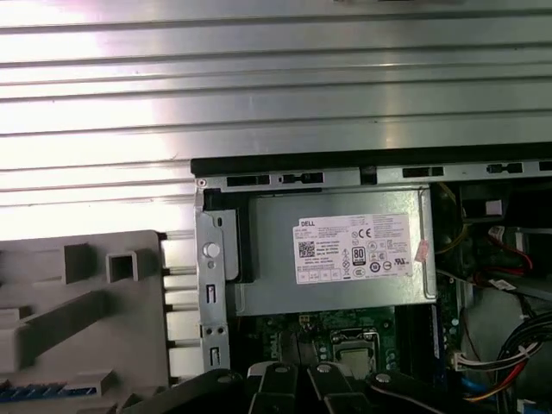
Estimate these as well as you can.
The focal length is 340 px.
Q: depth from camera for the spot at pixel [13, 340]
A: ~22.8 centimetres.
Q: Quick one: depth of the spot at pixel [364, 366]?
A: ~35.7 centimetres.
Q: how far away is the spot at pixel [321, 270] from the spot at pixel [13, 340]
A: ~21.2 centimetres.
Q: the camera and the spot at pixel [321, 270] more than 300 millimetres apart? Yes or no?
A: No.
